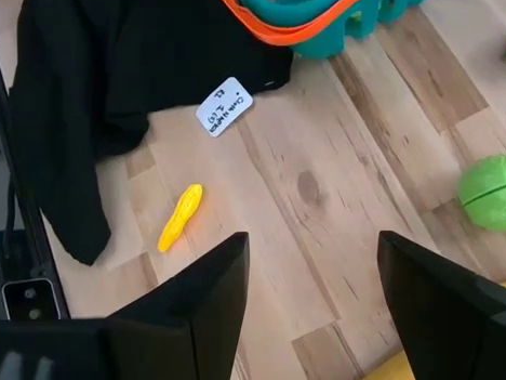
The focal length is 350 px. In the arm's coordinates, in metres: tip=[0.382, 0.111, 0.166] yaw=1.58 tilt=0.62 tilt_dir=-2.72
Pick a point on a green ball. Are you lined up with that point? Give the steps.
Green ball: pixel (503, 193)
Spot straight below the gripper: (359, 252)
Offset right in the image: about 0.093 m
Offset up in the image: about 0.036 m
Image right, in the arm's axes = (cos(yaw), sin(yaw)) = (cos(1.58), sin(1.58)) = (-0.009, 1.000)
Image up, in the arm's axes = (-sin(yaw), cos(yaw)) = (-1.000, -0.009)
Move = offset right * image right + offset up * image up = 0.093 * (-0.009, 1.000) + 0.036 * (-1.000, -0.009) = (-0.037, 0.093) m
Goal = tip + move = (0.382, 0.111) + (-0.037, 0.093) = (0.345, 0.204) m
Length of the move = sqrt((-0.037)^2 + 0.093^2) = 0.100 m
Lined up (within 0.02 m)? 0.100 >= 0.02, so no
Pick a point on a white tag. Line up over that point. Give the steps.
White tag: pixel (224, 105)
Spot straight below the gripper: (359, 252)
Offset right in the image: about -0.114 m
Offset up in the image: about 0.130 m
Image right, in the arm's axes = (cos(yaw), sin(yaw)) = (cos(1.58), sin(1.58)) = (-0.009, 1.000)
Image up, in the arm's axes = (-sin(yaw), cos(yaw)) = (-1.000, -0.009)
Move = offset right * image right + offset up * image up = -0.114 * (-0.009, 1.000) + 0.130 * (-1.000, -0.009) = (-0.129, -0.115) m
Goal = tip + move = (0.382, 0.111) + (-0.129, -0.115) = (0.253, -0.004) m
Length of the move = sqrt((-0.129)^2 + (-0.115)^2) = 0.173 m
Lined up before the move (within 0.02 m)? 0.173 >= 0.02, so no
